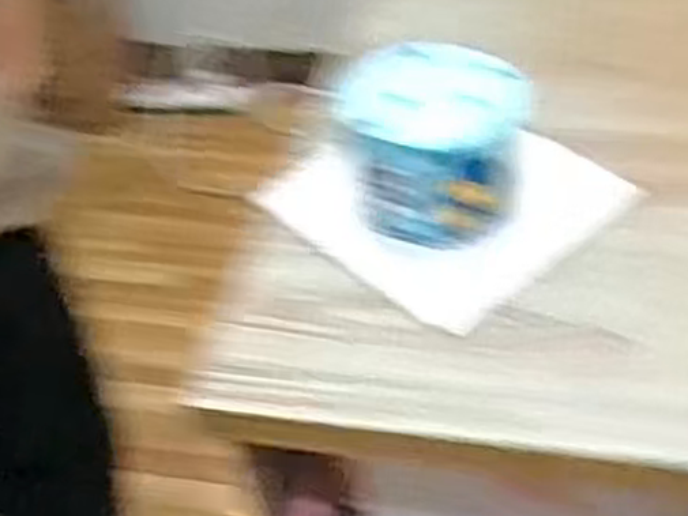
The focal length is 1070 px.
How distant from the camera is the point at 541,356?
0.771 m

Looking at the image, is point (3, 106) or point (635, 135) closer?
point (635, 135)

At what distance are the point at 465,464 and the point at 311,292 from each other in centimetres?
23.7

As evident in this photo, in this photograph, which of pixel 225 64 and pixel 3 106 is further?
pixel 225 64

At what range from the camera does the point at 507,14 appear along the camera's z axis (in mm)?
1523

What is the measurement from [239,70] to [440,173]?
1.608 m

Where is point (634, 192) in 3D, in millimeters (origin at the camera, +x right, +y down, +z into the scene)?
(226, -51, 820)

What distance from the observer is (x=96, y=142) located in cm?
212.2

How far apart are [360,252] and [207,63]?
1.566 meters

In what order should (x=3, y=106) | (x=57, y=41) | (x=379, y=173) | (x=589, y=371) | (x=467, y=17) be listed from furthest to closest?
1. (x=57, y=41)
2. (x=467, y=17)
3. (x=3, y=106)
4. (x=379, y=173)
5. (x=589, y=371)

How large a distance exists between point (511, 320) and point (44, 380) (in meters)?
0.623

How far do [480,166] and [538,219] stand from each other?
0.075m

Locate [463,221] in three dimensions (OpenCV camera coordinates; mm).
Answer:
(93, -29, 825)

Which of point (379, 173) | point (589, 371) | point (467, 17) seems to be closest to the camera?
point (589, 371)

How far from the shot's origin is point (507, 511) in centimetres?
93.7

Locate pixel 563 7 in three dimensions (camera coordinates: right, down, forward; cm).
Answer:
(31.6, -36.1, 151.6)

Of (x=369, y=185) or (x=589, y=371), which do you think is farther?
(x=369, y=185)

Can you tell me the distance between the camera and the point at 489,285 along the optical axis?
2.818 ft

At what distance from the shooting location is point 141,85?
2.323m

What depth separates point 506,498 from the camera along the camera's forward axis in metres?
0.932

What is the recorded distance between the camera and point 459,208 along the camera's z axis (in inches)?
32.27

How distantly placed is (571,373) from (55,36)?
71.66 inches

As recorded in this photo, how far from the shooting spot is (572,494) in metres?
0.901
